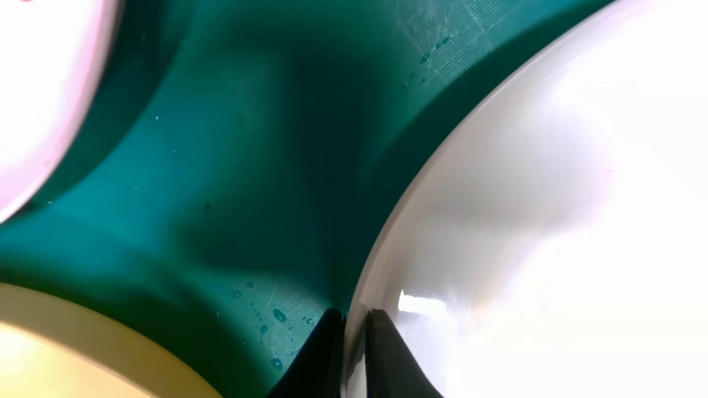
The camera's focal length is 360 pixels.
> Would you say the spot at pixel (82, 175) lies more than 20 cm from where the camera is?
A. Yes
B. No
B
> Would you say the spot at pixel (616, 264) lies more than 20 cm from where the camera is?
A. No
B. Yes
A
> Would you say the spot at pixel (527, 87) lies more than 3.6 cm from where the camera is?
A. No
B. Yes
B
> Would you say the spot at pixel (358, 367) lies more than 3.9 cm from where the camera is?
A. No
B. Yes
B
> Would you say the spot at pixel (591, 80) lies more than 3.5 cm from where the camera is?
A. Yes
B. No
A
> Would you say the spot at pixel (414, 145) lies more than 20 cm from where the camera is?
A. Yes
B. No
B
